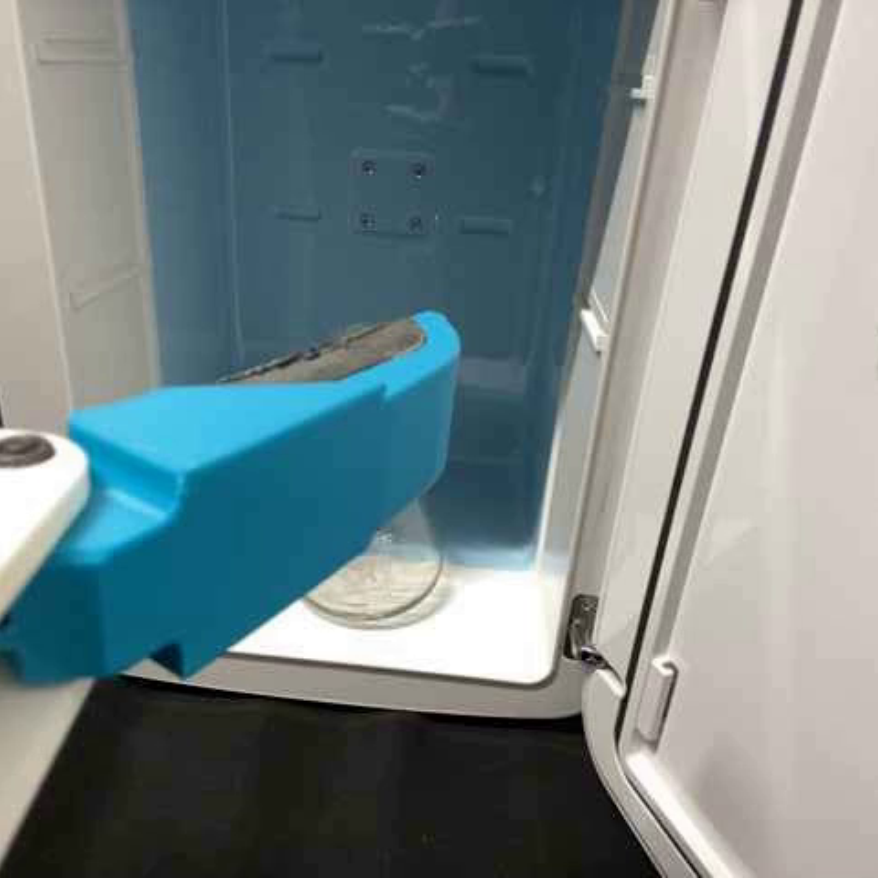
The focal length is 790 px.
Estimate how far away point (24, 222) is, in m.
0.295
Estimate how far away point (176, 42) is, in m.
0.382
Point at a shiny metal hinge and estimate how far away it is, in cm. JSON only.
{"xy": [578, 648], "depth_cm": 34.3}
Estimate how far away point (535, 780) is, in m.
0.349
